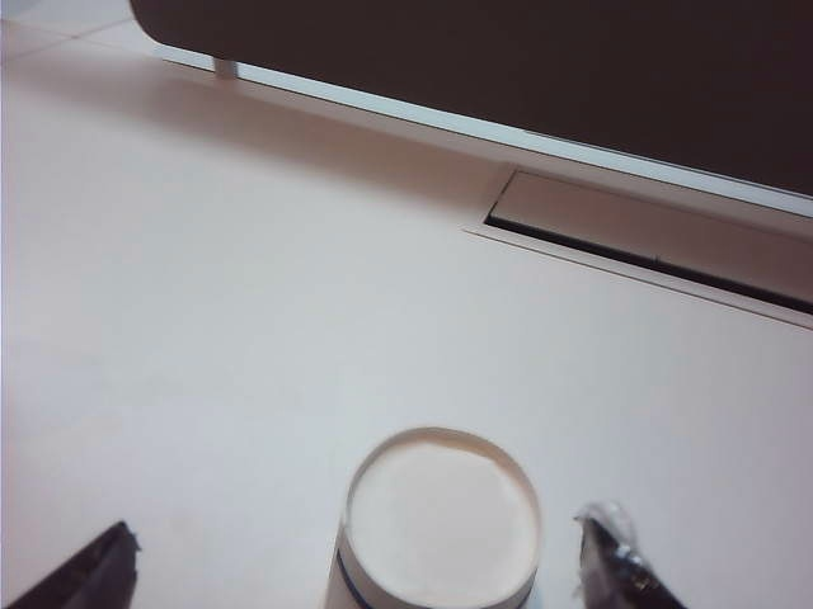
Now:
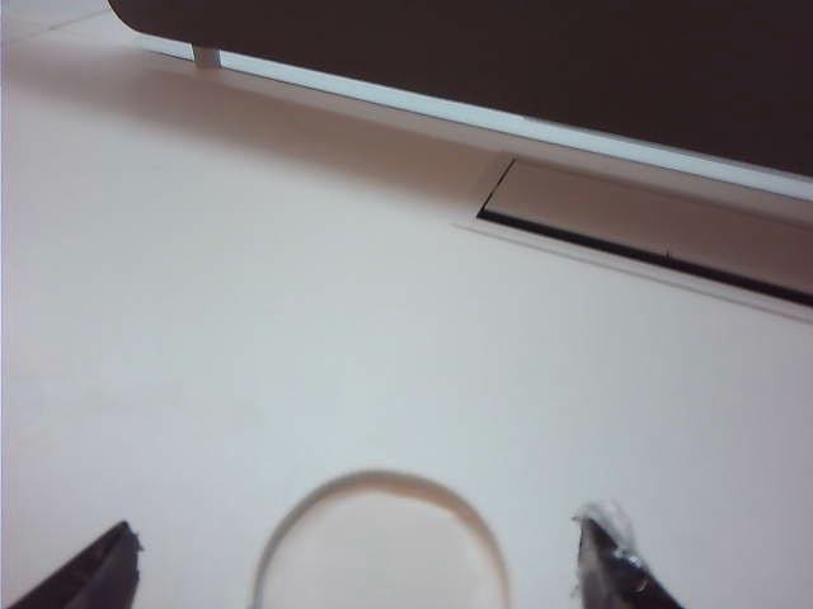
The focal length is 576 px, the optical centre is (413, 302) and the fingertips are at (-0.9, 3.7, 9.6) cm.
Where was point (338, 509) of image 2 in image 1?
[388, 467]
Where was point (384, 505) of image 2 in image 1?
[432, 458]
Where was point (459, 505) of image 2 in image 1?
[500, 456]
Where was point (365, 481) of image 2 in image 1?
[412, 437]
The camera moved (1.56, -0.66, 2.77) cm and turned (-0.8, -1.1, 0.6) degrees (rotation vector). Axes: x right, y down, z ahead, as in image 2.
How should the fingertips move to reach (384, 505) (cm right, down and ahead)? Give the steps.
Match in image 1: (432, 458)
Lens distortion: small
With the camera's turn undone = (432, 458) rotated by (0.8, 1.1, -0.6) degrees = (445, 449)
Parallax in x = 445 - 384 = 61 px
Pixels from centre = 445 - 413 = 32 px
Depth = (focal length * move right - pixels from centre * move ahead) / parallax = (576 * 1.56 - 32 * 2.77) / 61 = (898.56 - 88.64) / 61 = 809.92 / 61 = 13.3 cm
Right of the camera = (x - centre x) * depth / focal length = (384 - 413) * 13.3 / 576 = -0.7 cm
Down from the camera = (y - centre y) * depth / focal length = (505 - 302) * 13.3 / 576 = 4.7 cm
From the fingertips = (right, down, depth) - fingertips = (-0.7, 4.7, 13.3) - (-0.9, 3.7, 9.6) = (0.2, 1.0, 3.7) cm
Between the fingers? no
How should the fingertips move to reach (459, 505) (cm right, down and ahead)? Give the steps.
Match in image 1: (500, 456)
Lens distortion: small
With the camera's turn undone = (500, 456) rotated by (0.8, 1.1, -0.6) degrees = (513, 447)
Parallax in y = 447 - 505 = -58 px
Pixels from centre = 447 - 302 = 145 px
Depth = (focal length * move down - pixels from centre * move ahead) / parallax = (576 * (-0.66) - 145 * 2.77) / (-58) = (-380.16 - 401.65) / (-58) = -781.81 / (-58) = 13.5 cm
Right of the camera = (x - centre x) * depth / focal length = (459 - 413) * 13.5 / 576 = 1.1 cm
Down from the camera = (y - centre y) * depth / focal length = (505 - 302) * 13.5 / 576 = 4.8 cm
From the fingertips = (right, down, depth) - fingertips = (1.1, 4.8, 13.5) - (-0.9, 3.7, 9.6) = (2.0, 1.1, 3.9) cm
Between the fingers? no
